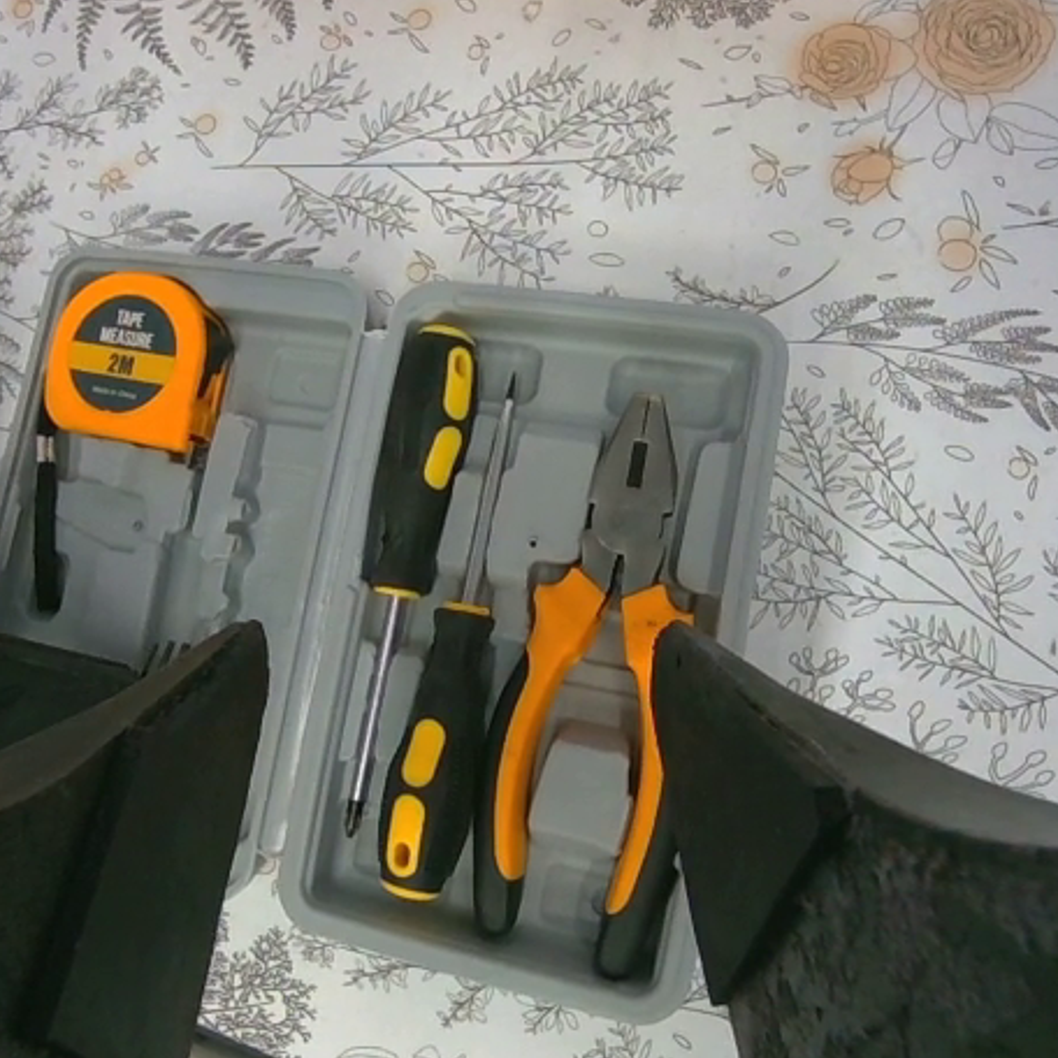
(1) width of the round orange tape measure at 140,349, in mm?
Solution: 61 mm
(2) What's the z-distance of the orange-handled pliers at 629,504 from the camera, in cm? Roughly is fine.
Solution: 26 cm
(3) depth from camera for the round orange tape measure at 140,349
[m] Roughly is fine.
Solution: 0.30 m
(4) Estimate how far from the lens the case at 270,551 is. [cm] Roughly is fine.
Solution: 30 cm
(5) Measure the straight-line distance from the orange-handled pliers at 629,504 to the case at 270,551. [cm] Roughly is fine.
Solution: 12 cm
